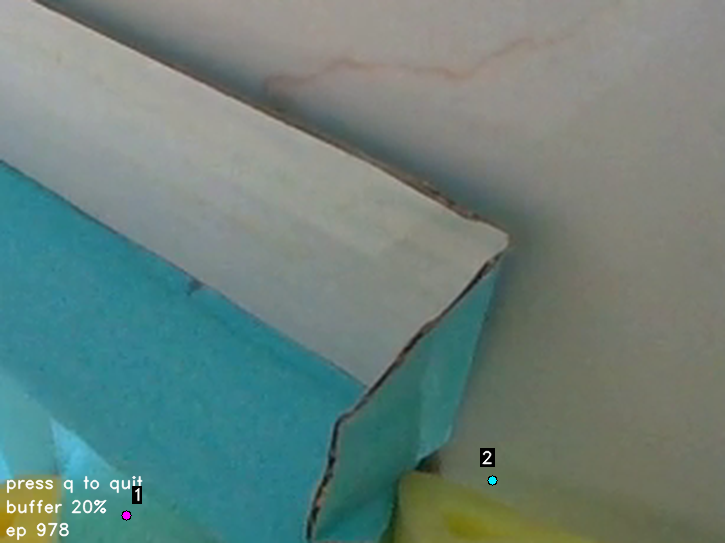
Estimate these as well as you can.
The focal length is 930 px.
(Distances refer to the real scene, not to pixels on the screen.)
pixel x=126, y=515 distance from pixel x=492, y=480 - 3.6 cm
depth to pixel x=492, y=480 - 9.7 cm
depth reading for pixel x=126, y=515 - 8.7 cm
